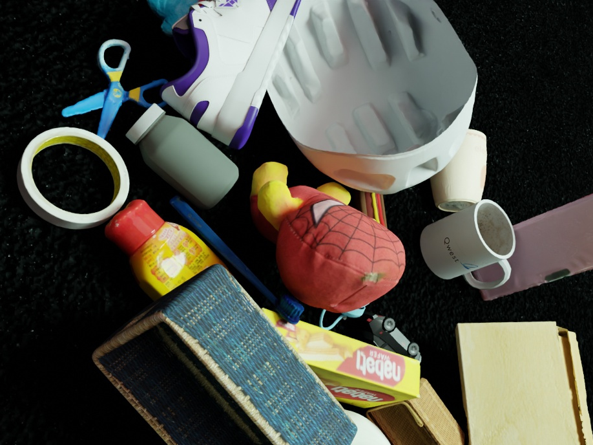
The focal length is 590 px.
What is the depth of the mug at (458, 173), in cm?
88.1
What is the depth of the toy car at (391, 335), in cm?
70.1
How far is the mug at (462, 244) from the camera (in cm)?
81.6
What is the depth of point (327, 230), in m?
0.55
